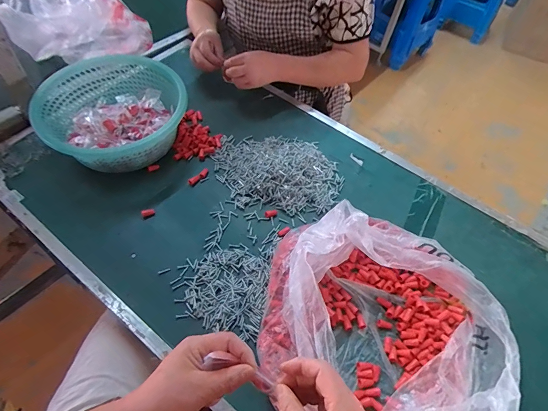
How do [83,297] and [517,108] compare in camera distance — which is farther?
[517,108]

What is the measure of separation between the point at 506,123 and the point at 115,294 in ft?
7.760

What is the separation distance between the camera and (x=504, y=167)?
187.6 cm

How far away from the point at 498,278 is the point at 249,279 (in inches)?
17.53

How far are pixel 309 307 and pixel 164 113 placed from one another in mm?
506

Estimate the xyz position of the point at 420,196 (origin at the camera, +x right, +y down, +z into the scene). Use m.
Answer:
(0.303, -0.018, 0.712)

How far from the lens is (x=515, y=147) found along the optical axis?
1.988m

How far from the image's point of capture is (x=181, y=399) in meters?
0.317

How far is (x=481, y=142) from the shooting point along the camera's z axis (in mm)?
2001

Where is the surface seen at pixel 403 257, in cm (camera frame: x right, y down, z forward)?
(20.7, 8.3, 54.8)

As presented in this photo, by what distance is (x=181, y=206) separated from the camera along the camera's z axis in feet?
2.133

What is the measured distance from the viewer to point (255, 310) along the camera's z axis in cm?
55.1

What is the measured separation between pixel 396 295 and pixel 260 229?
0.261m

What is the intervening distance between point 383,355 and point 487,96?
2.297 m

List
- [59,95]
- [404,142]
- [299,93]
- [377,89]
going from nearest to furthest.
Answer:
[59,95]
[299,93]
[404,142]
[377,89]

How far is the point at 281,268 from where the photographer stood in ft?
1.841

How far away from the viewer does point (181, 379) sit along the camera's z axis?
32.6 centimetres

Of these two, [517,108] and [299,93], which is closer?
[299,93]

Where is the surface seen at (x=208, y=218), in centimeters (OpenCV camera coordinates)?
(-12.1, 2.4, 63.5)

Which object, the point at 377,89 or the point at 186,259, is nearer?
the point at 186,259

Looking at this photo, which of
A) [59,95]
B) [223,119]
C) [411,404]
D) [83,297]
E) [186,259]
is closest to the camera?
[411,404]

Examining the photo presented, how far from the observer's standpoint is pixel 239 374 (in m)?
0.339

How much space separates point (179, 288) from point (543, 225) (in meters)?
1.858
